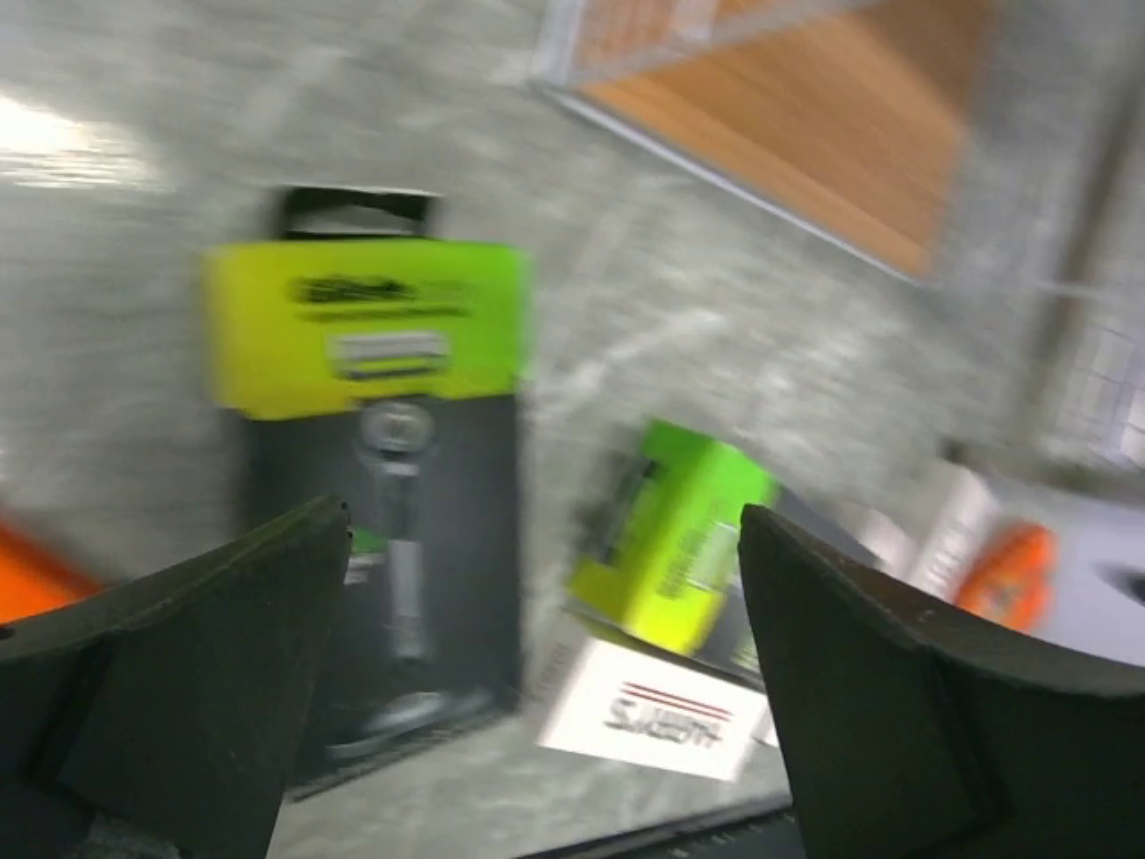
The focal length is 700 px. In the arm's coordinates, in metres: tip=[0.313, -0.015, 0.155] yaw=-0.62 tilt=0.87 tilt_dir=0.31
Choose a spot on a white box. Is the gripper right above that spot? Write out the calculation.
White box: at (614, 698)
Spot straight below the gripper: (386, 435)
Error right in the image ≈ 0.118 m
Error up in the image ≈ -0.153 m
Image right, in the arm's axes = (cos(yaw), sin(yaw)) = (cos(-0.62), sin(-0.62)) = (0.814, -0.581)
Image up, in the arm's axes = (-sin(yaw), cos(yaw)) = (0.581, 0.814)
Move = error right * image right + error up * image up = 0.118 * (0.814, -0.581) + (-0.153) * (0.581, 0.814) = (0.007, -0.193) m
New position = tip + move = (0.313, -0.015) + (0.007, -0.193) = (0.320, -0.208) m
Length of the move = sqrt(0.007^2 + (-0.193)^2) = 0.193 m
Lined up (within 0.02 m)? 0.193 >= 0.02, so no
